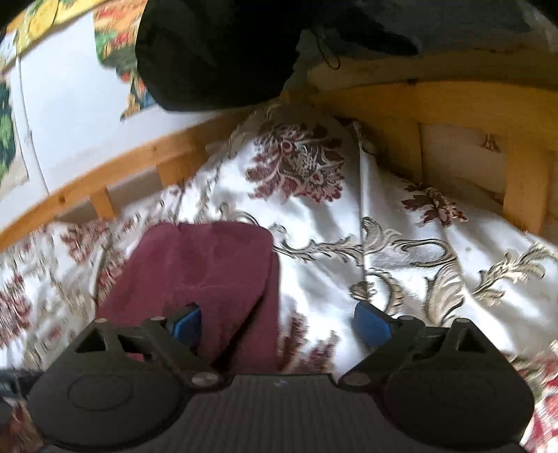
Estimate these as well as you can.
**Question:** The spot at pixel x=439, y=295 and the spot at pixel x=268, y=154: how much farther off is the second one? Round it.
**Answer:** Around 0.23 m deeper.

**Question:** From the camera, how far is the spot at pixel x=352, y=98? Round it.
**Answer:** 0.37 m.

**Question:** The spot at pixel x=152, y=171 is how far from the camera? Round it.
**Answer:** Roughly 0.54 m.

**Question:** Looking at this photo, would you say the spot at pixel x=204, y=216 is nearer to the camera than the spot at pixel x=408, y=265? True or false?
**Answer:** false

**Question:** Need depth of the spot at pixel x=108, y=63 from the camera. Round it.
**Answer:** I'd estimate 0.42 m.

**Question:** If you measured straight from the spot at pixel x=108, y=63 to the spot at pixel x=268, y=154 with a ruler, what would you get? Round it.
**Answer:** The distance is about 0.53 m.

